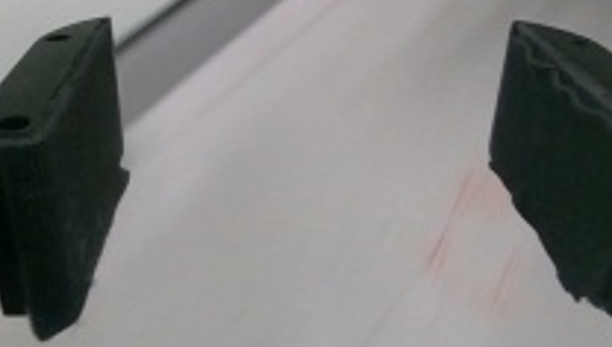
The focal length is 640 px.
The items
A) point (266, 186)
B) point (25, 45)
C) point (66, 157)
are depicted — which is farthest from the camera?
point (266, 186)

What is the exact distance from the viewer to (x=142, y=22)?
8.09 inches

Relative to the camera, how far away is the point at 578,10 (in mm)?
291

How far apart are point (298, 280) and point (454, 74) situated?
0.365ft

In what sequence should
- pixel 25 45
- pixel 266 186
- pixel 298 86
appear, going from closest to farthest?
pixel 25 45 → pixel 266 186 → pixel 298 86

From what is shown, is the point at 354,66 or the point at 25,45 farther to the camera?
the point at 354,66

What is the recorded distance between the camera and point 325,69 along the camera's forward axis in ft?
0.815

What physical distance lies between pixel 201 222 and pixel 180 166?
2.2cm

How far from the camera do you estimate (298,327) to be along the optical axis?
0.193 m

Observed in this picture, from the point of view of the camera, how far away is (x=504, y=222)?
225mm

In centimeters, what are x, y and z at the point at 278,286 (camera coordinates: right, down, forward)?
(-0.9, 3.4, 19.8)

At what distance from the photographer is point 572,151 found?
0.299 feet

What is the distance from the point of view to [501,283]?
0.211m

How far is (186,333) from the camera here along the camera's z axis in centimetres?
18.6

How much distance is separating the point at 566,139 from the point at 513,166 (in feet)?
0.047

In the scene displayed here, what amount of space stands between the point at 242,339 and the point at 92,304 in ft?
0.148

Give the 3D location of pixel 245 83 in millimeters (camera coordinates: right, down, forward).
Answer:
(-23, -34, 239)

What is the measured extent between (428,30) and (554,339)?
13.1 centimetres

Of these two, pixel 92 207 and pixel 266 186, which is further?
pixel 266 186

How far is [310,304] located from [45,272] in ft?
0.410

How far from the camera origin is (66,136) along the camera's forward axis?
8.2 centimetres

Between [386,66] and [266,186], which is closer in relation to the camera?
[266,186]

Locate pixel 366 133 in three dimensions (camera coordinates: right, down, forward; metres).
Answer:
(0.022, -0.015, 0.235)
